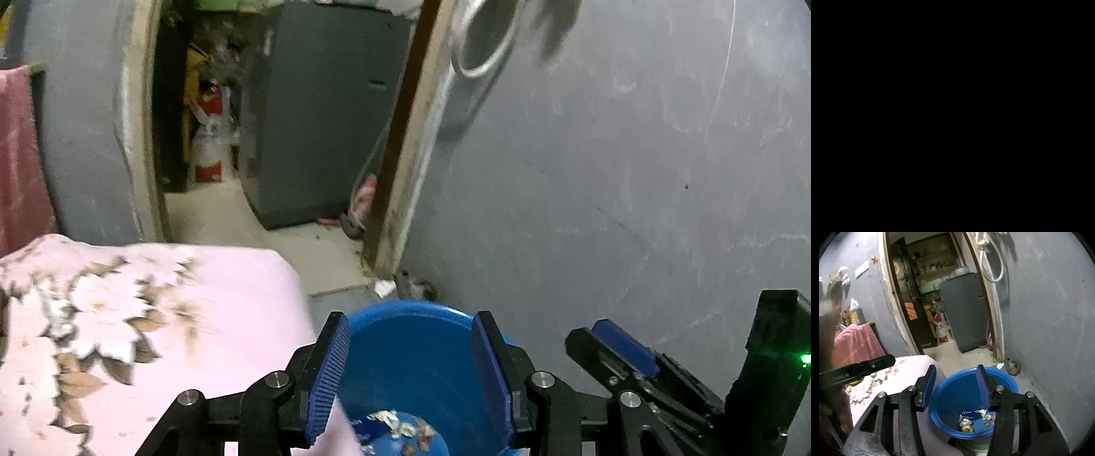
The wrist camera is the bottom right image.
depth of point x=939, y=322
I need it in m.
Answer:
The depth is 1.637 m.
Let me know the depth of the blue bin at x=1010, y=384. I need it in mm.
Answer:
Estimated at 272 mm.
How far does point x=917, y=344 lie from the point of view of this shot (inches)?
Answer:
34.7 in from the camera.
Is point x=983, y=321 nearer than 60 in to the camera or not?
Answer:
yes
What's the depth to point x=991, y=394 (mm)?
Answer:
It's about 72 mm away.
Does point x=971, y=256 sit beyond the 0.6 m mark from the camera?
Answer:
yes
